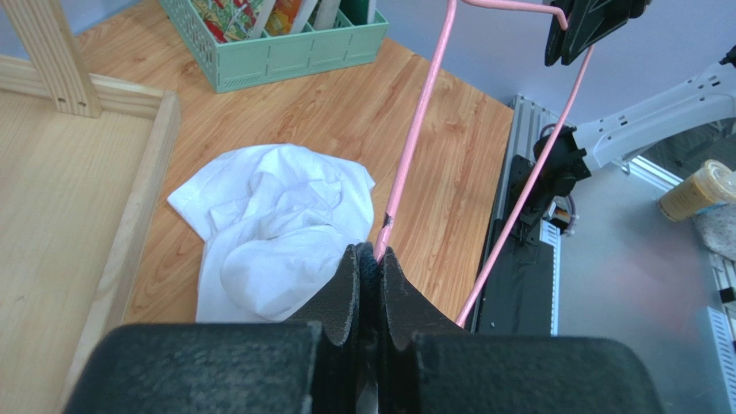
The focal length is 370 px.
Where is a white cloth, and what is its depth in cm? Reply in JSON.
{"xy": [274, 204], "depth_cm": 48.7}
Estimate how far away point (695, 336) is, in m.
0.668
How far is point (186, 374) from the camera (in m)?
0.032
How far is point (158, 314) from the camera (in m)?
0.407
